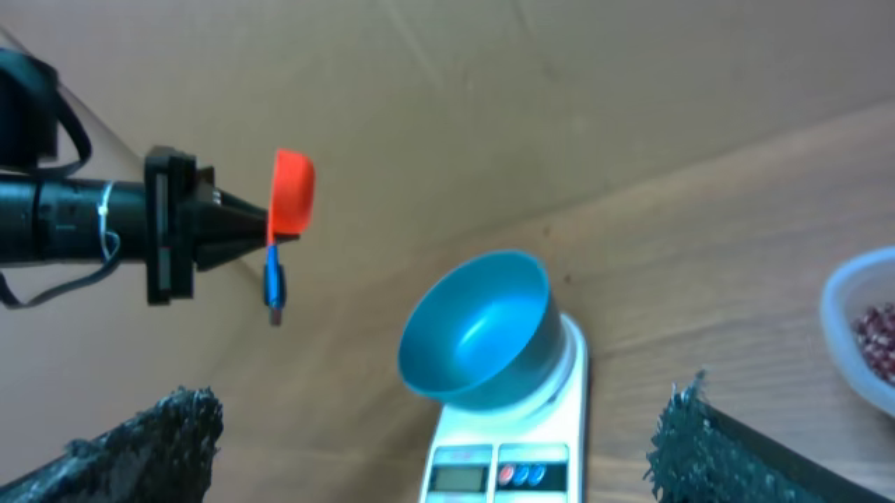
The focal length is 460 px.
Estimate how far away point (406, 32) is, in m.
0.564
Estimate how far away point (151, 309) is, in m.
0.880
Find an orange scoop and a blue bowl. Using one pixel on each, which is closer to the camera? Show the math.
Orange scoop: at (294, 166), depth ≈ 32.4 cm
Blue bowl: at (480, 351), depth ≈ 48.1 cm
Comparison: 32.4 < 48.1
Answer: orange scoop
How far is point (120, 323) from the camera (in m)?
0.837
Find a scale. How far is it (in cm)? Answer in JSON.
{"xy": [505, 458], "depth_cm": 39.2}
